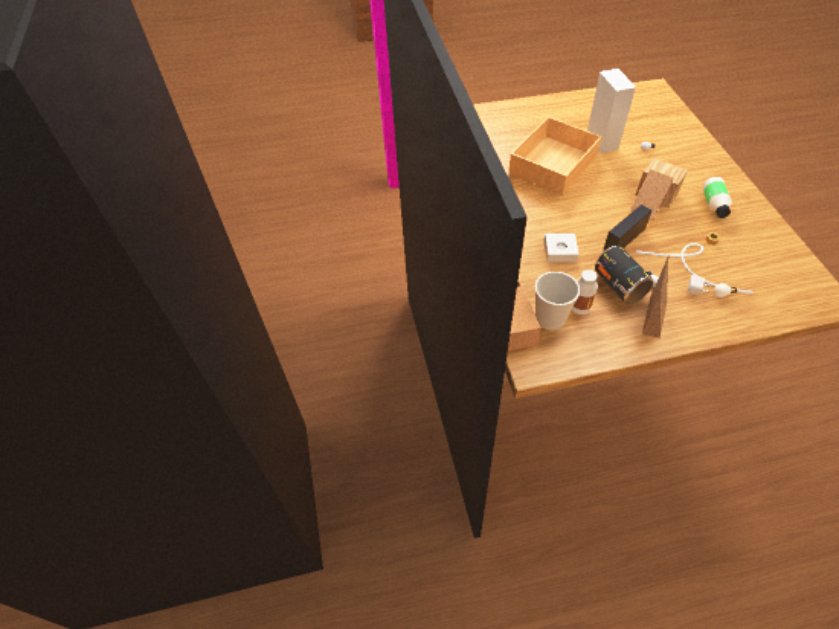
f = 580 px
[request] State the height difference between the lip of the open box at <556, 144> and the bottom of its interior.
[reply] 6 cm
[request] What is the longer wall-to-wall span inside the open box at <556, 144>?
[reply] 19 cm
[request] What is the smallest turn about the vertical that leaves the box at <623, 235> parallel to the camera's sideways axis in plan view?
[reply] 44 deg
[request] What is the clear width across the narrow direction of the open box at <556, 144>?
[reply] 15 cm
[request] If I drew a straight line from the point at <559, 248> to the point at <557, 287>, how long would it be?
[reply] 17 cm
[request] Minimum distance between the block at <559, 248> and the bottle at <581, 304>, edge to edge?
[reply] 11 cm
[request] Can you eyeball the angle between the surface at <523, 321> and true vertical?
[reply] 89 deg
